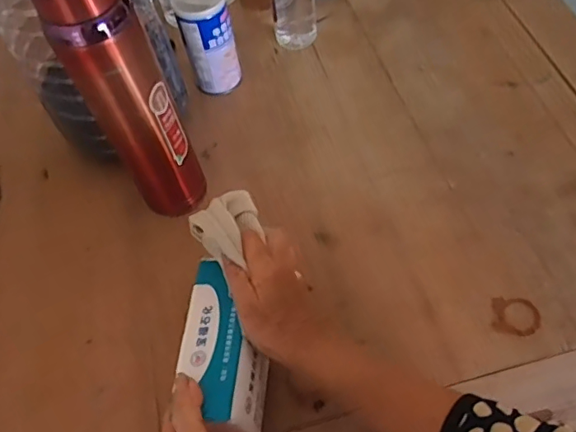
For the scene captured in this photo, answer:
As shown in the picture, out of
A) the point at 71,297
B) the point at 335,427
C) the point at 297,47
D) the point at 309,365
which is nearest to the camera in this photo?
the point at 309,365

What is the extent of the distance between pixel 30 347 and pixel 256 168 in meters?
0.325

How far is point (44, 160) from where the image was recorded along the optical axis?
707 millimetres

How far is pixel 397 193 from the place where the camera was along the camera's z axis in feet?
2.022

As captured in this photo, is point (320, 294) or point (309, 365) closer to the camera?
point (309, 365)

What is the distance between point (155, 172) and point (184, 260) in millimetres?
102

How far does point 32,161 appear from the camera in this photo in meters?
0.711

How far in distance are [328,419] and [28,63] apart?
0.501 metres

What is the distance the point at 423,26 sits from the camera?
2.555 feet

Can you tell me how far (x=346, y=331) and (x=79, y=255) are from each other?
32.2cm

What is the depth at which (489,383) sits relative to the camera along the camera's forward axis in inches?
18.60

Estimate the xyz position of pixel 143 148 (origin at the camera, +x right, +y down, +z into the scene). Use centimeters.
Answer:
(-14.9, -6.6, 55.7)

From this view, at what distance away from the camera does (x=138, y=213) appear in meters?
0.629

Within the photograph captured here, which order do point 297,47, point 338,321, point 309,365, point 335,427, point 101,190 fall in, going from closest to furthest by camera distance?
point 309,365, point 335,427, point 338,321, point 101,190, point 297,47

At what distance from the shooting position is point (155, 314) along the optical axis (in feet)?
1.810

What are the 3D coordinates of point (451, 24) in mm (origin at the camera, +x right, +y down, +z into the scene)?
(240, -274, 783)

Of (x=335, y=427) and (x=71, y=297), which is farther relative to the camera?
(x=71, y=297)

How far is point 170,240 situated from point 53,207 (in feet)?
0.539

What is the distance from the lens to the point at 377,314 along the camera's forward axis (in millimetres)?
523

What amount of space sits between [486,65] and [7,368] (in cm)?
70.3

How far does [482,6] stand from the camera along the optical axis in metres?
0.803

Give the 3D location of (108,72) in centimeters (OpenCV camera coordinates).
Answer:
(-15.7, -12.2, 48.2)

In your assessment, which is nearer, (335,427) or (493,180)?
(335,427)
